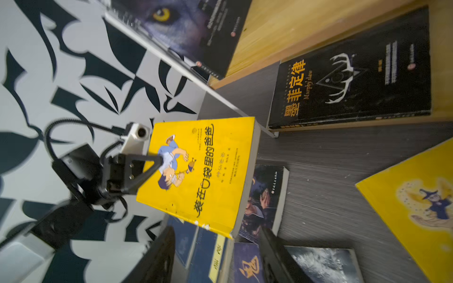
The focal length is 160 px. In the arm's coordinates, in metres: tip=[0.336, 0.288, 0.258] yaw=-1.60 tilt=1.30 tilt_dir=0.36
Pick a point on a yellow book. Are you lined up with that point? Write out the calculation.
Yellow book: pixel (200, 184)
Spot straight below the gripper: (353, 251)
Error right in the picture ≈ -0.100 m
Error up in the picture ≈ 0.076 m
Picture right, in the arm's axes = (cos(yaw), sin(yaw)) = (cos(-1.60), sin(-1.60)) = (-0.029, -1.000)
Picture up, in the arm's axes = (-sin(yaw), cos(yaw)) = (1.000, -0.029)
Move = error right × picture right + error up × picture up = -0.100 × (-0.029, -1.000) + 0.076 × (1.000, -0.029) = (0.079, 0.098) m
Goal = tip + move = (0.336, 0.288) + (0.079, 0.098) = (0.415, 0.386) m
Distance to move = √(0.079² + 0.098²) = 0.126 m
Lined up (within 0.02 m)? 0.126 ≥ 0.02, so no
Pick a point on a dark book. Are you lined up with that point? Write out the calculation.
Dark book: pixel (197, 27)
Spot straight below the gripper: (353, 251)
Error right in the picture ≈ 0.001 m
Error up in the picture ≈ 0.230 m
Picture right, in the arm's axes = (cos(yaw), sin(yaw)) = (cos(-1.60), sin(-1.60)) = (-0.029, -1.000)
Picture up, in the arm's axes = (-sin(yaw), cos(yaw)) = (1.000, -0.029)
Move = error right × picture right + error up × picture up = 0.001 × (-0.029, -1.000) + 0.230 × (1.000, -0.029) = (0.230, -0.008) m
Goal = tip + move = (0.336, 0.288) + (0.230, -0.008) = (0.566, 0.280) m
Distance to move = √(0.230² + (-0.008)²) = 0.230 m
Lined up (within 0.02 m)? 0.230 ≥ 0.02, so no
